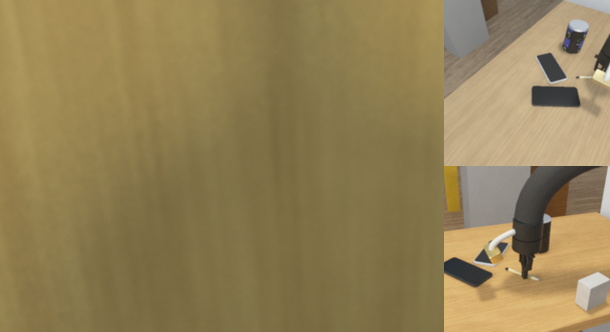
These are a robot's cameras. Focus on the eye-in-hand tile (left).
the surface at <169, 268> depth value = 10 centimetres
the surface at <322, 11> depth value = 9 centimetres
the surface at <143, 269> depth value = 10 centimetres
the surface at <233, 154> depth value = 10 centimetres
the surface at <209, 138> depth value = 10 centimetres
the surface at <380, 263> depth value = 10 centimetres
